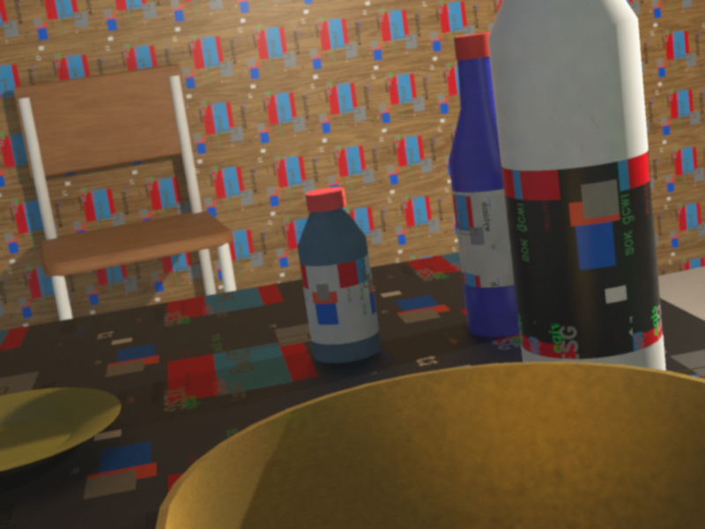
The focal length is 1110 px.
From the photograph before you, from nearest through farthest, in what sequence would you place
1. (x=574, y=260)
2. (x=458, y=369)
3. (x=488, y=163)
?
(x=458, y=369), (x=574, y=260), (x=488, y=163)

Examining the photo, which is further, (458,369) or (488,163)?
(488,163)

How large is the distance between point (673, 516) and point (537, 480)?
0.055 m

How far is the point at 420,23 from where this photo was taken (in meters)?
3.085

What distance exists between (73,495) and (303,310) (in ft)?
1.287

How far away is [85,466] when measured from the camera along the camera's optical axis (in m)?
0.712

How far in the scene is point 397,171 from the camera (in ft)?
10.300

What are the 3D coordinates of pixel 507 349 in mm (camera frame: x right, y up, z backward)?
(116, -64, -830)

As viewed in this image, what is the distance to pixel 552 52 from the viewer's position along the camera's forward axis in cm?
62.3

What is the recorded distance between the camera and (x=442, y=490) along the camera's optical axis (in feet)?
1.465

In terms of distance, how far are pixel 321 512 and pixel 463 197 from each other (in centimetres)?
45.7

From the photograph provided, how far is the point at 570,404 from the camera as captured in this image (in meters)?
0.429

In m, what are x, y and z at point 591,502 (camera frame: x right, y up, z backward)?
(0.094, -0.094, -0.435)

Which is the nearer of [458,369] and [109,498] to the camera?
[458,369]

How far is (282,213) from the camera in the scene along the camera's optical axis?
306.7 centimetres

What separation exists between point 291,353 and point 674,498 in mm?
517

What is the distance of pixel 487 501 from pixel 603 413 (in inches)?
2.42

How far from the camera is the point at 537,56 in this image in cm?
62.7

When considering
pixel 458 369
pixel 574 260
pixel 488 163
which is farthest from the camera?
pixel 488 163

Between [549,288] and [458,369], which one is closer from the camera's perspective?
[458,369]

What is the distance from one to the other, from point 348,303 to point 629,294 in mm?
254

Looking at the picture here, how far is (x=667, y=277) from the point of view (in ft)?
11.181

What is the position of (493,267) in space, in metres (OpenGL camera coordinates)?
(0.108, -0.002, -0.852)
